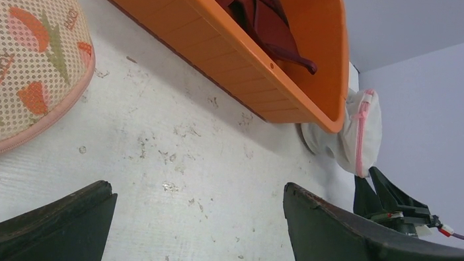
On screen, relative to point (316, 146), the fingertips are lower.
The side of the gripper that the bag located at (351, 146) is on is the right.
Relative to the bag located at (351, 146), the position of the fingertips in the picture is lower.
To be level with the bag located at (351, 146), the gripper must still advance 0.230 metres.
